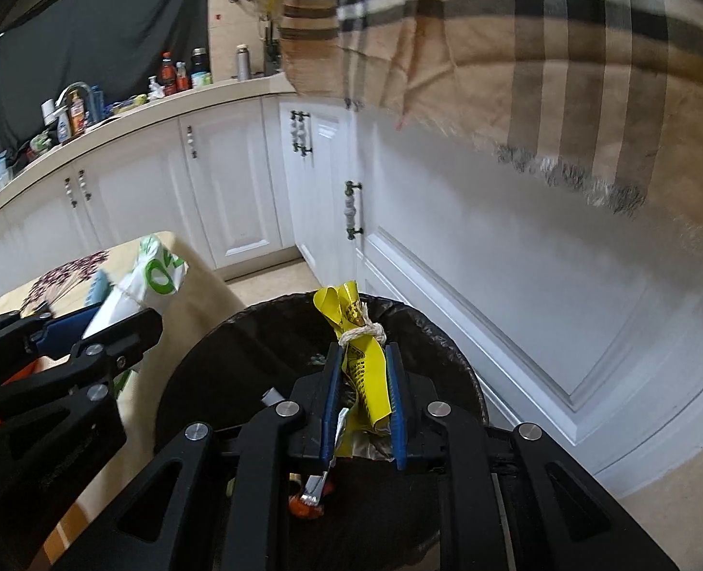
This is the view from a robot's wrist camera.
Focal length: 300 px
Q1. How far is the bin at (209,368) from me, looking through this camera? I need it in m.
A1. 0.262 m

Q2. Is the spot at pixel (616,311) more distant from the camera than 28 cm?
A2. no

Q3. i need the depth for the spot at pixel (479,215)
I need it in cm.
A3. 28.5 cm

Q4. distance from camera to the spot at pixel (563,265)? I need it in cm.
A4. 20.7 cm

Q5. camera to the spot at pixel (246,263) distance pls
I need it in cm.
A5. 120.6 cm

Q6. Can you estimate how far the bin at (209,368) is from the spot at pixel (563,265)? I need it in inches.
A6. 13.4 in

